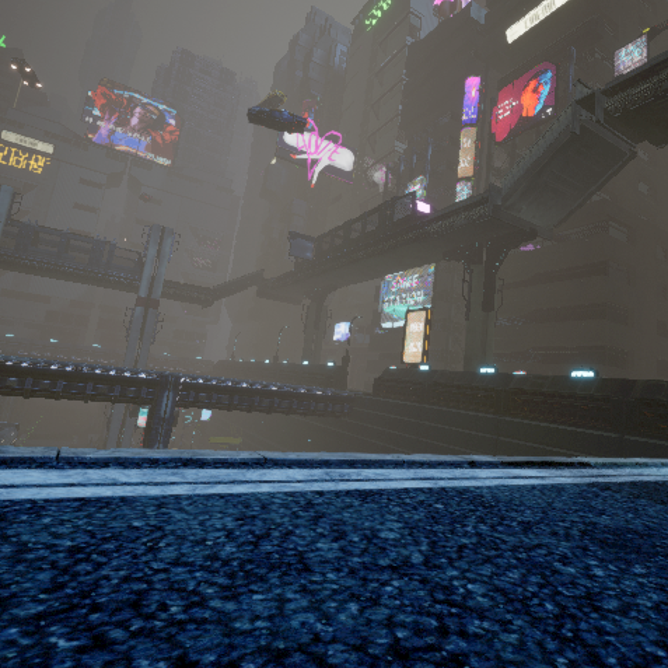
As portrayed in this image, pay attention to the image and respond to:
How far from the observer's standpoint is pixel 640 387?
1630 centimetres

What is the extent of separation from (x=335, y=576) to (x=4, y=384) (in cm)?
2818

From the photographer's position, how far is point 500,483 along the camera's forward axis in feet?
11.0

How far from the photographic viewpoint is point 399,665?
3.50ft

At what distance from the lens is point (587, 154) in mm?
21846

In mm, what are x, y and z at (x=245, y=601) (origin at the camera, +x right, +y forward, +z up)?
(-231, 1315, -727)

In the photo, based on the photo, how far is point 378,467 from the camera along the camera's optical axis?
12.2 ft

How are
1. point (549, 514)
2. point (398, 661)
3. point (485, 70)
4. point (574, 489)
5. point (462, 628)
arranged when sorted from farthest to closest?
point (485, 70), point (574, 489), point (549, 514), point (462, 628), point (398, 661)

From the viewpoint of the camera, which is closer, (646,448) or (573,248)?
(646,448)

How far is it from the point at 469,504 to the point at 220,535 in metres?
1.49

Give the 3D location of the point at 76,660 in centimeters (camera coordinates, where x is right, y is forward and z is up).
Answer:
(-52, 103, -66)

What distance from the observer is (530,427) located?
768 inches

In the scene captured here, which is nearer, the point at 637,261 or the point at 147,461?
the point at 147,461

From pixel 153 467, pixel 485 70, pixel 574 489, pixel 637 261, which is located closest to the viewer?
pixel 153 467

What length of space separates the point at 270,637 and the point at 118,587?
482 mm

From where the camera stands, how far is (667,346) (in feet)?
103

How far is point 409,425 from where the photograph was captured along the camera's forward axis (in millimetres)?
27237

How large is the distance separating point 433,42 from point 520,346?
132 feet

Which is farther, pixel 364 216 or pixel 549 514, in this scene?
pixel 364 216

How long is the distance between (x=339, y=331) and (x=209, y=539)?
2692 inches

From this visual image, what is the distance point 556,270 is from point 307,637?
3669 centimetres

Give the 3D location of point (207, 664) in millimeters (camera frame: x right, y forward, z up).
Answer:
(-258, 1036, -696)

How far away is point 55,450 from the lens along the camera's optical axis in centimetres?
298
